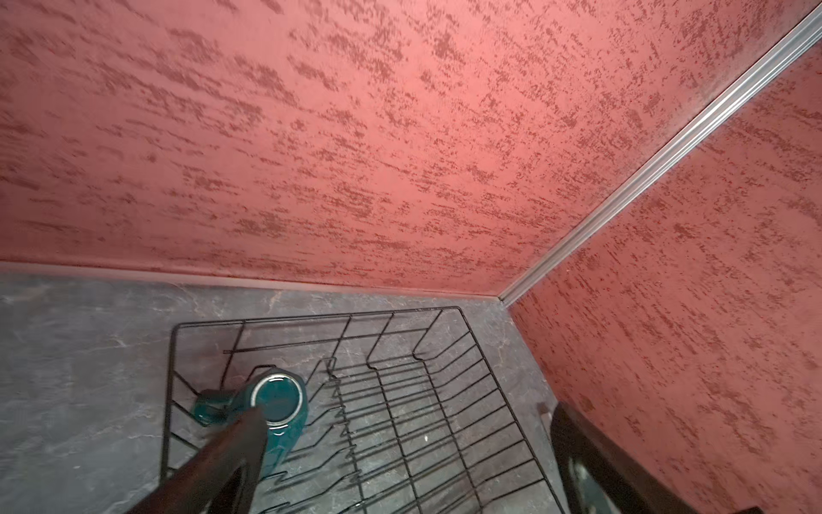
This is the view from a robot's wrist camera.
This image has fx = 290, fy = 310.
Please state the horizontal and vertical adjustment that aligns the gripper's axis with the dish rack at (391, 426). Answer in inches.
Left by 1.0 in, down by 14.3 in
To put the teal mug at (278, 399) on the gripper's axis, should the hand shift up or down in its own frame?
Down
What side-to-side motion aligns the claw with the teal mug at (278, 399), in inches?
Left by 5.0 in
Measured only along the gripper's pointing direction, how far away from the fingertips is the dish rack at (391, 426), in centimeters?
Approximately 24.2 cm
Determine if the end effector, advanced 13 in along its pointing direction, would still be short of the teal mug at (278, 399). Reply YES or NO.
NO
